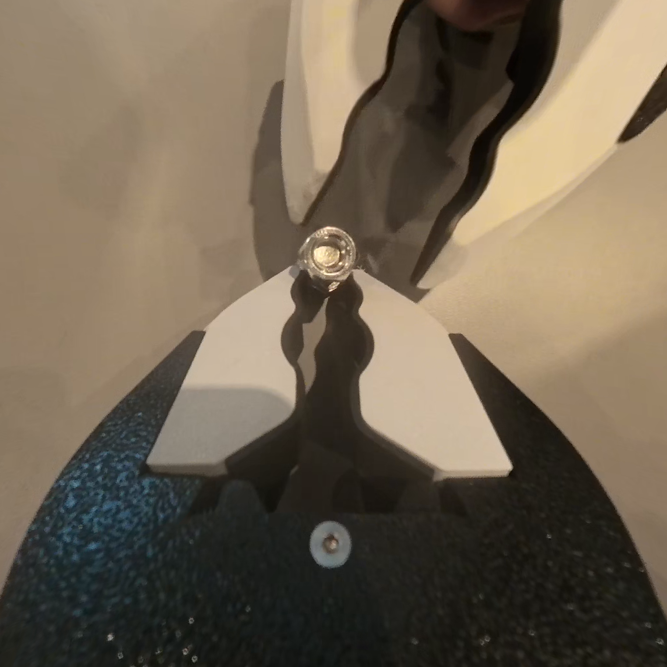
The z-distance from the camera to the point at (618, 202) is 15 cm.
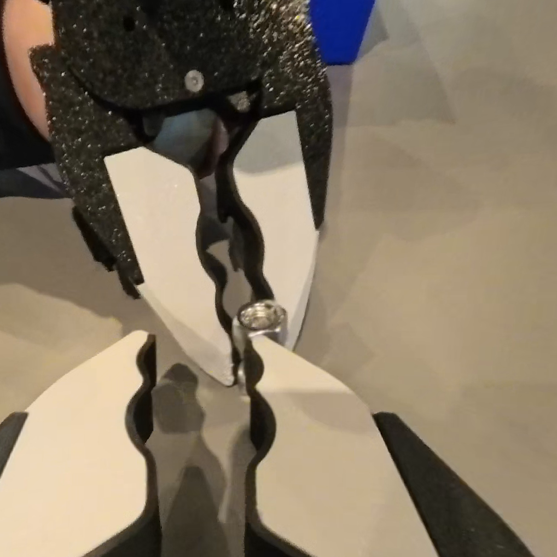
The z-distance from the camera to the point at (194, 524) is 14 cm.
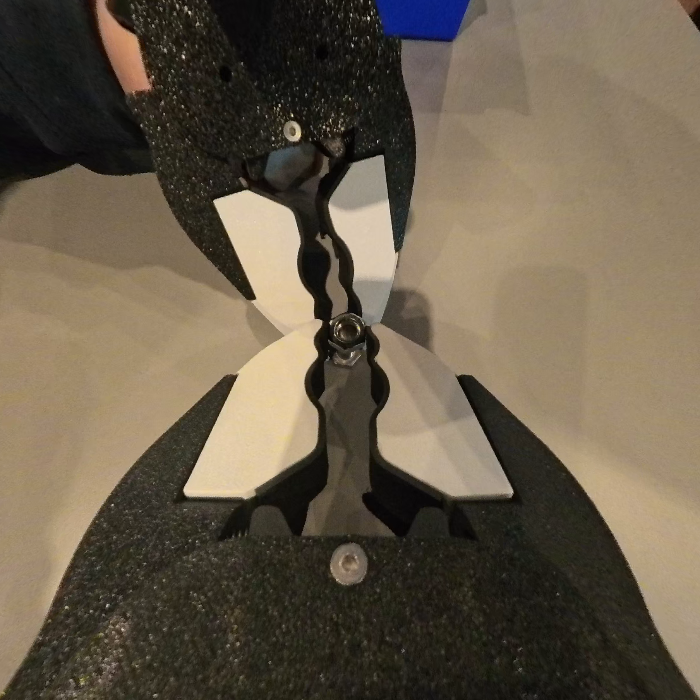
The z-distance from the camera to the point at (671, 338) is 19 cm.
